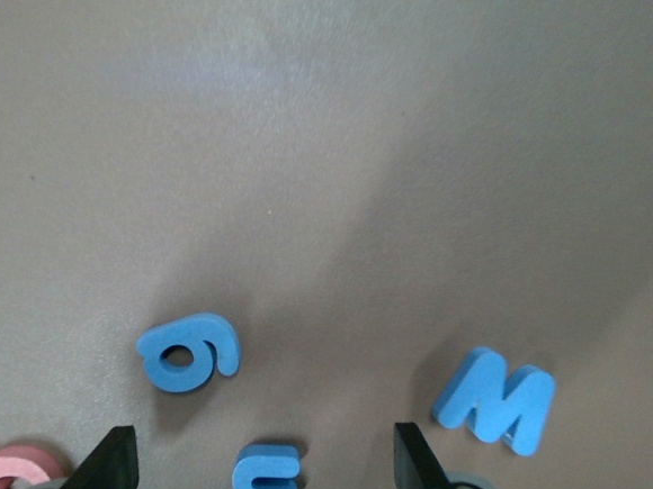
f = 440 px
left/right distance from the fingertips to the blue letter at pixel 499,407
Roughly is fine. right: 0.08m
